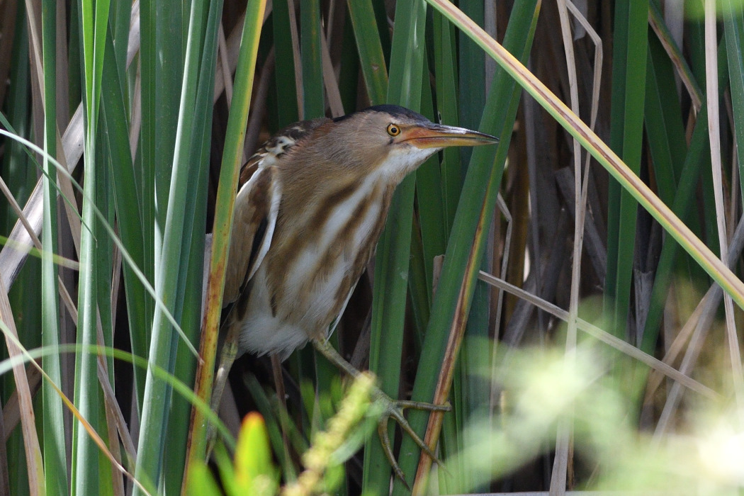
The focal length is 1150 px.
So how far away from us is the bird in this picture?
(1) 10.2 inches (2) 19.3 inches
2
